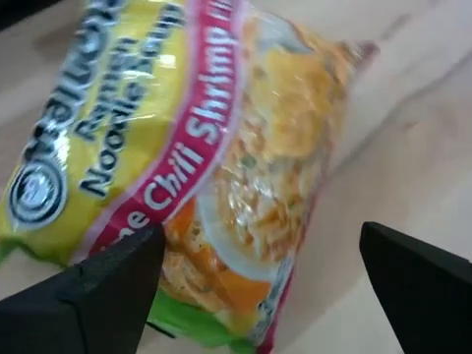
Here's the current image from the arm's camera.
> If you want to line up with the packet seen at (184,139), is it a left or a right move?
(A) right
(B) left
B
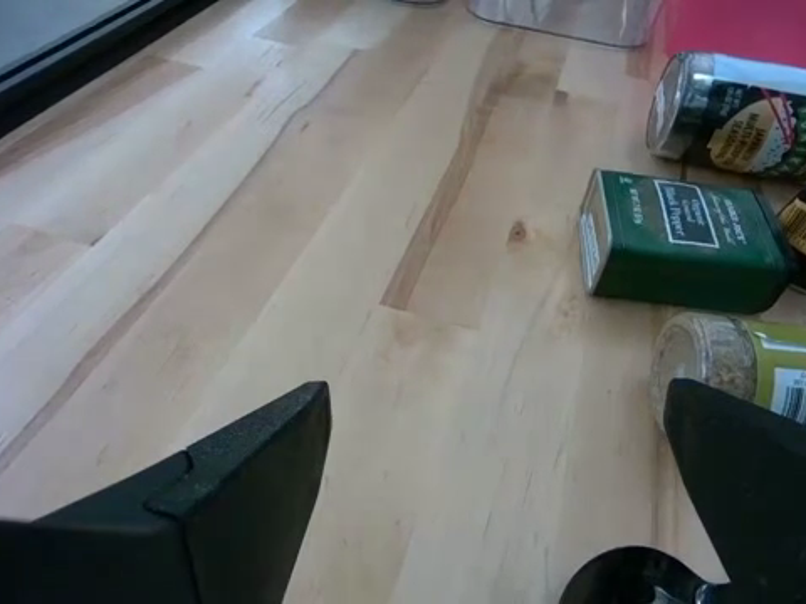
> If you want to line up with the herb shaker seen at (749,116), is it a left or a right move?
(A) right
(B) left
A
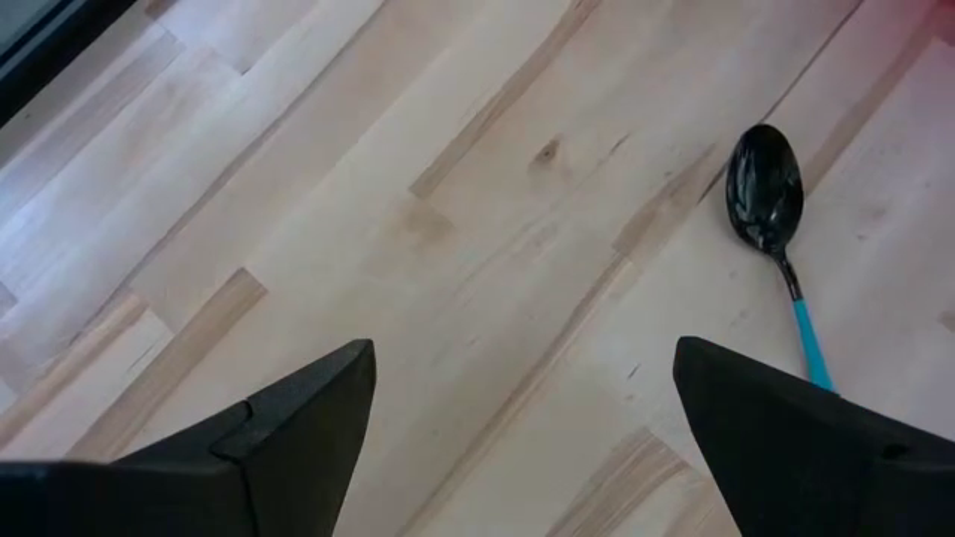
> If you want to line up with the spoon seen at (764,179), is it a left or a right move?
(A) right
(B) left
A
